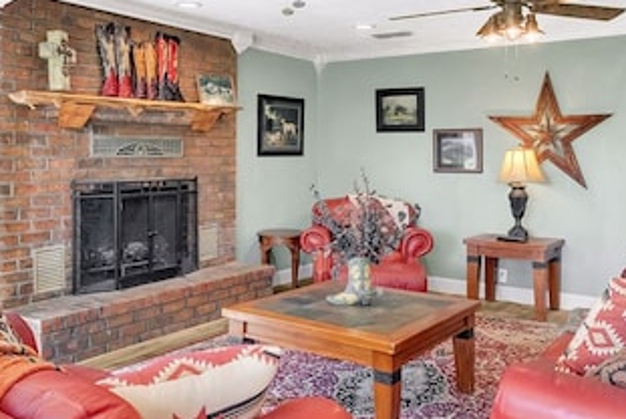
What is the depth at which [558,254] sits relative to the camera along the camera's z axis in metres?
5.41

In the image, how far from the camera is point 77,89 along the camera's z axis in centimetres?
439

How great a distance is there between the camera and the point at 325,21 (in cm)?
511

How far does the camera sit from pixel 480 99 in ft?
19.2

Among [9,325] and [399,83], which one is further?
[399,83]

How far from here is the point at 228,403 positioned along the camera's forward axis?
1458 millimetres

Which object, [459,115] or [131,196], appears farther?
[459,115]

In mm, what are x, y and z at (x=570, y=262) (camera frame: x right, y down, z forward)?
(2144, 441, 5504)

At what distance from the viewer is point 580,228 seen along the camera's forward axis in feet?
17.8

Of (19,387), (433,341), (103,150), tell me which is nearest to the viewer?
(19,387)

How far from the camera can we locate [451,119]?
602cm

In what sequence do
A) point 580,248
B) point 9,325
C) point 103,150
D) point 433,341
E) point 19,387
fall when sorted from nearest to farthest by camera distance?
point 19,387, point 9,325, point 433,341, point 103,150, point 580,248

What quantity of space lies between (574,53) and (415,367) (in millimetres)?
3091

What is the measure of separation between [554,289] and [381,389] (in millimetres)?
3106

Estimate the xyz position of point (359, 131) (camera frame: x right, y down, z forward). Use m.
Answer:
(0.46, -0.78, 6.57)

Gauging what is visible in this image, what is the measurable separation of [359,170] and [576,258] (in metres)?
2.22

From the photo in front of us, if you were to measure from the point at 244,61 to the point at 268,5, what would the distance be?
125 centimetres

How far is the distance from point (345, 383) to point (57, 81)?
2.57 metres

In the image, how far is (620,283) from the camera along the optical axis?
234 cm

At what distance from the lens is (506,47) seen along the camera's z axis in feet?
18.7

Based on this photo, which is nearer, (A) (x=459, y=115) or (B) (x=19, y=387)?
(B) (x=19, y=387)

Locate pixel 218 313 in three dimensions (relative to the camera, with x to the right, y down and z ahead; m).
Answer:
(-0.71, 0.77, 4.96)

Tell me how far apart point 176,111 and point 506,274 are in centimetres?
311
